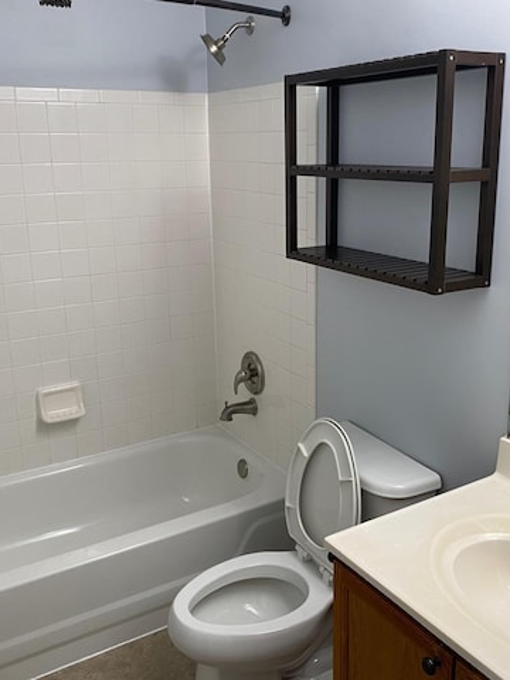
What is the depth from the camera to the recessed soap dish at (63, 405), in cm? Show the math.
Opposite edges: (37, 407), (84, 399)
True size across the line of sight ≈ 19.9 cm
Size in pixels = sqrt((84 - 37)^2 + (407 - 399)^2) = 48 px
Focal length ≈ 690 px
Distance from the camera = focal length * true size / size in pixels = 690 * 19.9 / 48 = 286.1 cm
